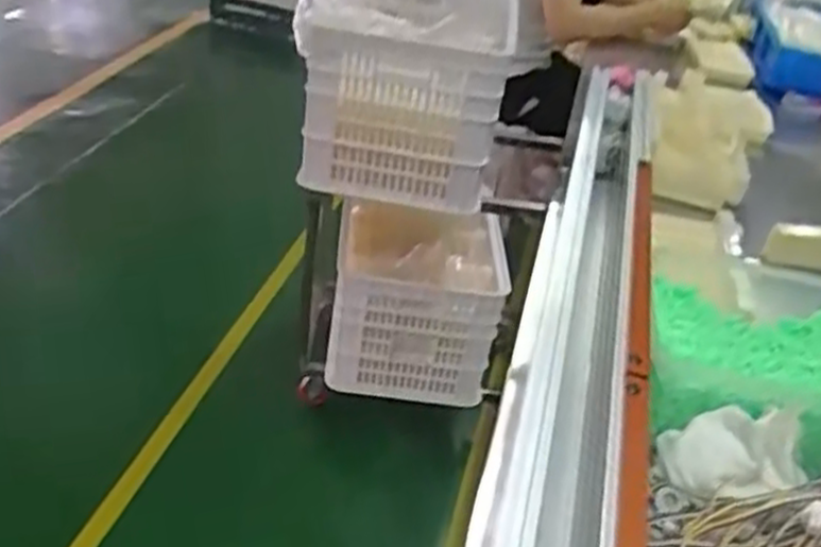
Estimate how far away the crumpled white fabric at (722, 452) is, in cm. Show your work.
Endpoints: (656, 456), (799, 437)
Real size ≈ 13.0 cm
Apparent size = √((799 − 656)² + (456 − 437)²) = 144 px
Focal length ≈ 840 px
Distance from the camera = focal length × real size ÷ apparent size = 840 × 13.0 ÷ 144 = 75.8 cm
